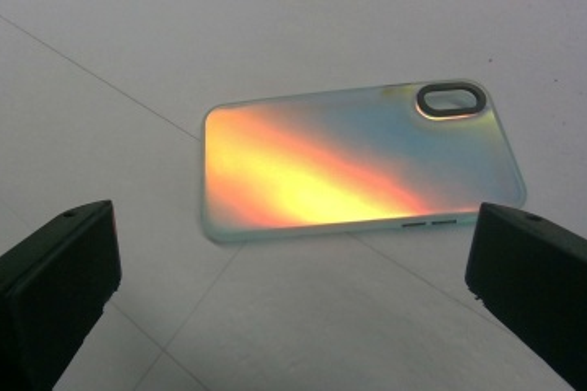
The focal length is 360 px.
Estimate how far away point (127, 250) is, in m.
0.18
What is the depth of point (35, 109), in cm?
22.1
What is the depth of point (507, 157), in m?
0.17
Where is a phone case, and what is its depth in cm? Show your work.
Pixel: (364, 158)
Edge pixels: (205, 171), (509, 147)
Size in pixels = √((509 - 205)² + (171 - 147)²) = 305 px
Real size ≈ 15.3 cm
Depth = focal length × real size / size in pixels = 360 × 15.3 / 305 = 18.1 cm
